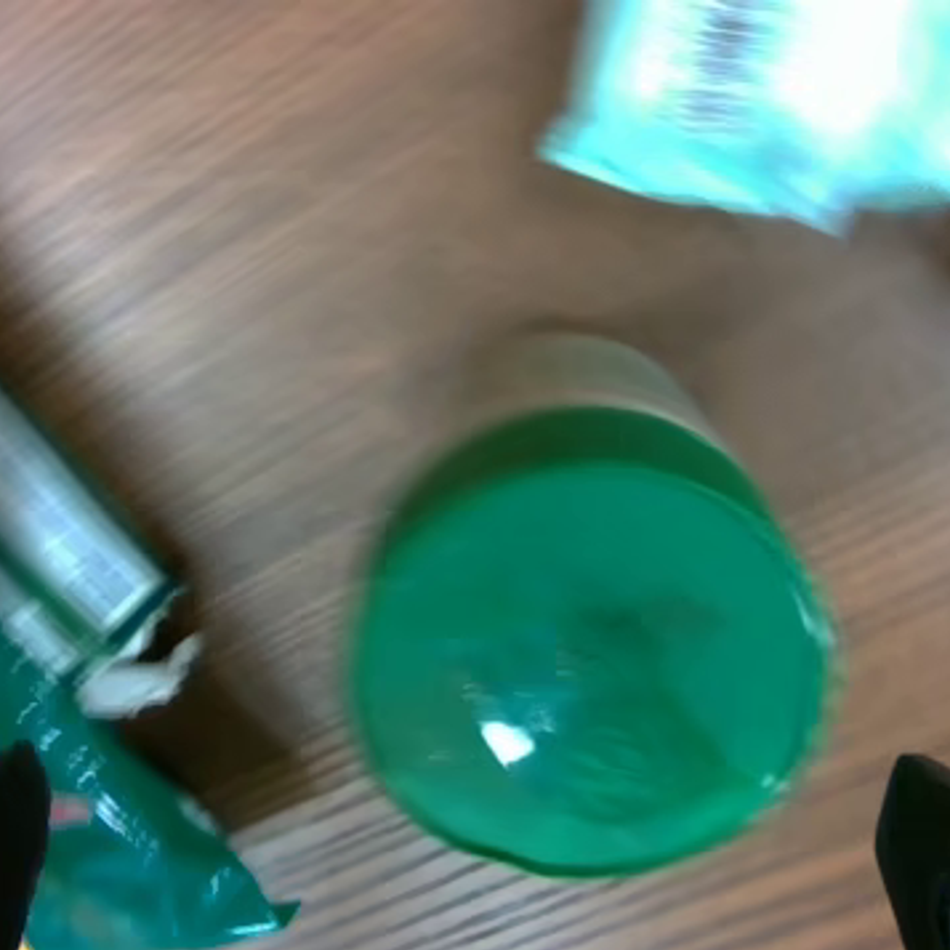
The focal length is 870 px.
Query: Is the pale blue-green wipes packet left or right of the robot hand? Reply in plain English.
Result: The pale blue-green wipes packet? right.
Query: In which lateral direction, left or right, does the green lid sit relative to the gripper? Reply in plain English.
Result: Right for the green lid.
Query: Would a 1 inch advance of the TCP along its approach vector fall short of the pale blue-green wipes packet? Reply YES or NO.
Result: YES
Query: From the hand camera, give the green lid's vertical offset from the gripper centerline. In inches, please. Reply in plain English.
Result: Roughly 0.3 inches up.
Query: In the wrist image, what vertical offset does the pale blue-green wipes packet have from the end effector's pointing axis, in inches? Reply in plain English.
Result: Approximately 2.7 inches up.
